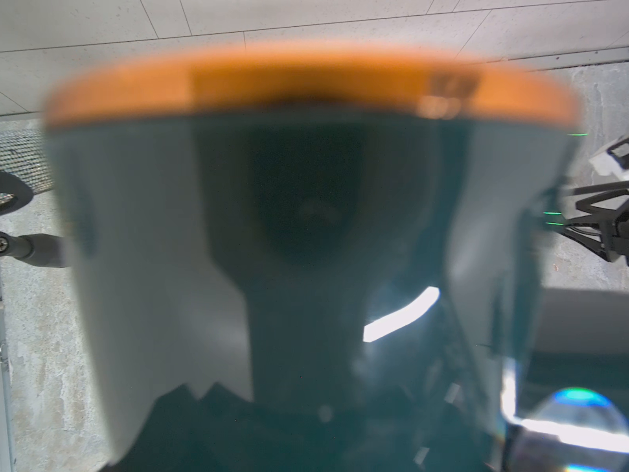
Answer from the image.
From the viewpoint of this photo, pixel (x=353, y=27) is 37.2 centimeters away.
Seen from the camera, pixel (x=598, y=133) lies at a depth of 46.3 centimeters.
The scene depth at pixel (x=573, y=66) is 47.3 centimeters.
In the comparison between pixel (x=335, y=47) and pixel (x=70, y=38), the closer to the camera is pixel (x=70, y=38).
Relative to the camera, pixel (x=153, y=49) sits at a depth of 30.1 centimeters.
Pixel (x=496, y=31) sits 41.7 centimeters from the camera.
